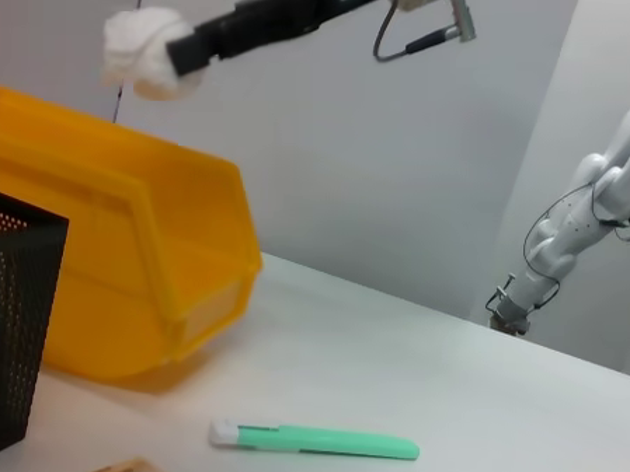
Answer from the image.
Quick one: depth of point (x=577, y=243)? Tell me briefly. Point (x=577, y=243) sits about 188.6 cm away.
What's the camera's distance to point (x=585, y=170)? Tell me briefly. Looks like 204.8 cm.
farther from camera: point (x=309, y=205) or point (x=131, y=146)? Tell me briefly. Point (x=309, y=205).
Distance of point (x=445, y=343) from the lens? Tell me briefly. The depth is 71.2 cm.
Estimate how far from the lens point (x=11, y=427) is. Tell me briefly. It's roughly 38.7 cm from the lens.
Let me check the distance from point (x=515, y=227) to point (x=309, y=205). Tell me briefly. That's roughly 185.7 cm.
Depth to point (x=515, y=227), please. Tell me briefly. That's 260.7 cm.
